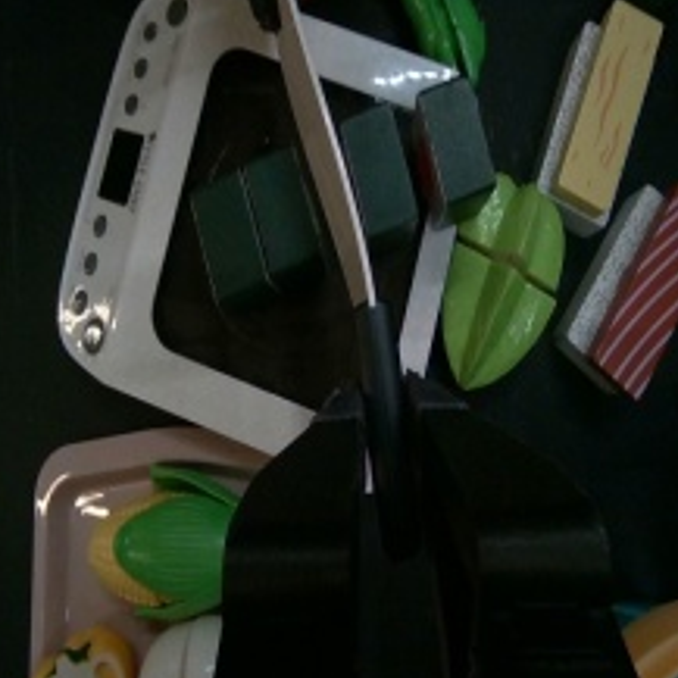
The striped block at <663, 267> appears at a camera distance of 23.6 cm.
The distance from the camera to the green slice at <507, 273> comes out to 23.0 cm.
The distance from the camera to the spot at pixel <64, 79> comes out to 27.9 cm.
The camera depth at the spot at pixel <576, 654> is 6.9 cm.
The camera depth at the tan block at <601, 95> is 24.3 cm.
